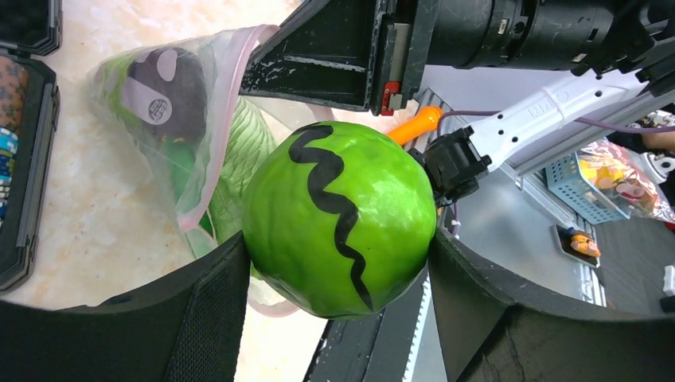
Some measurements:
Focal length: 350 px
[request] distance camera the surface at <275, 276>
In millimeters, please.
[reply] roughly 119 millimeters
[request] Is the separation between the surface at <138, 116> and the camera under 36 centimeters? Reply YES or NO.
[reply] YES
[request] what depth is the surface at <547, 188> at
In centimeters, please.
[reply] roughly 85.9 centimeters
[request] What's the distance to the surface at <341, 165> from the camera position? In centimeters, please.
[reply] roughly 11.4 centimeters
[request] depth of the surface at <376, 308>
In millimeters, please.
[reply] roughly 121 millimeters
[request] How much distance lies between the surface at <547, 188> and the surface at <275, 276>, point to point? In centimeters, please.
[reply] roughly 91.5 centimeters
